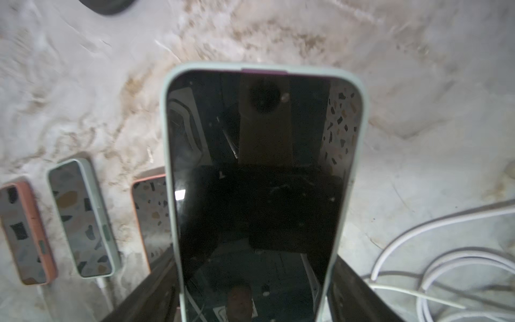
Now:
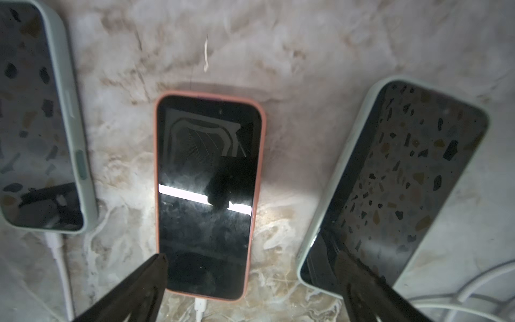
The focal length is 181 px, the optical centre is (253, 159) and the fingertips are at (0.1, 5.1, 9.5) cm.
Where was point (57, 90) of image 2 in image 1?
[89, 196]
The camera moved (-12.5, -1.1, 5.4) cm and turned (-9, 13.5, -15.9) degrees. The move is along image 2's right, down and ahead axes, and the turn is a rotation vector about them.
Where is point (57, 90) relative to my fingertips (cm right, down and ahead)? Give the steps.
In image 1: (89, 196)
Lens distortion: small
Without the rotation = (89, 196) rotated by (9, -13.5, 15.9) degrees = (-13, 107)
Parallax in x = -13 - 57 = -70 px
Pixels from centre = -13 - 253 = -266 px
Depth = (focal length · move right - pixels from centre · move ahead) / parallax = (181 · (-12.5) - (-266) · 5.4) / (-70) = (-2262.5 - (-1436.4)) / (-70) = -826.1 / (-70) = 11.8 cm
Right of the camera ≈ -12.9 cm
Down from the camera ≈ -4.2 cm
Offset = (right, down, depth) - fingertips = (-12.9, -4.2, 11.8) - (0.1, 5.1, 9.5) = (-13.0, -9.3, 2.3) cm
Between the fingers? no
